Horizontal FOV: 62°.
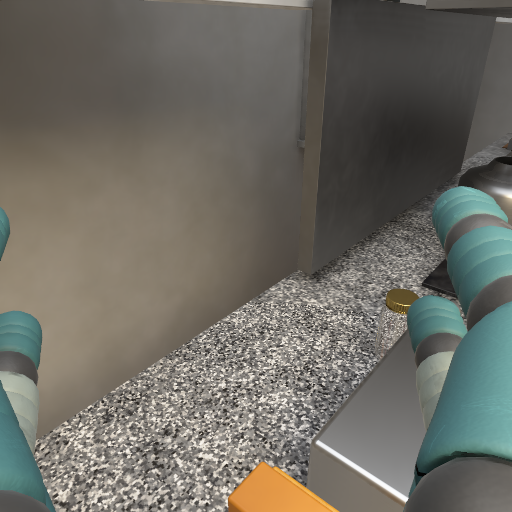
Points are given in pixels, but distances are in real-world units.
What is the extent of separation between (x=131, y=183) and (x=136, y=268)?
1.018 feet

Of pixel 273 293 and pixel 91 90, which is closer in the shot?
pixel 273 293

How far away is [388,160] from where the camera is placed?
1.158 m

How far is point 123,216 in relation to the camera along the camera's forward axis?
141.6cm

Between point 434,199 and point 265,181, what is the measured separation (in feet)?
2.447

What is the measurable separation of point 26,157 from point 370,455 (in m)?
1.104

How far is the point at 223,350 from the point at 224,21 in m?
1.216

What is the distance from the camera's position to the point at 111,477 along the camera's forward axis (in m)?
0.573

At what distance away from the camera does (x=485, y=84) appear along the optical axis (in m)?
2.830

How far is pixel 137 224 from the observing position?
4.823ft

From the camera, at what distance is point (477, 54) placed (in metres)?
1.471

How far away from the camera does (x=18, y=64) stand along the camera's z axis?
104.4 centimetres

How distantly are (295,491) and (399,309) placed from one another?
551mm

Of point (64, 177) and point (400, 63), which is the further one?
point (64, 177)

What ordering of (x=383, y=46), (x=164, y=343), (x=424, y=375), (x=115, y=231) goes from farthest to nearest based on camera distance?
(x=164, y=343), (x=115, y=231), (x=383, y=46), (x=424, y=375)

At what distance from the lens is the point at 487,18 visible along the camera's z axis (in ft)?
4.713

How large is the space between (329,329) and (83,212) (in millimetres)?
852

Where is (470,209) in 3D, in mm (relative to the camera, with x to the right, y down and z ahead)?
(53, -12, 106)

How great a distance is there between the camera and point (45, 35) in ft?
3.513

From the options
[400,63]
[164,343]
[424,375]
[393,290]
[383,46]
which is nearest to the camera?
[424,375]

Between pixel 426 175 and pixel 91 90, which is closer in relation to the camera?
pixel 91 90

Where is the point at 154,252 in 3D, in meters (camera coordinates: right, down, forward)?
(-0.374, -0.013, 1.568)

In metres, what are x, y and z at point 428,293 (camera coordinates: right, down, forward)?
(0.397, 0.086, 0.980)
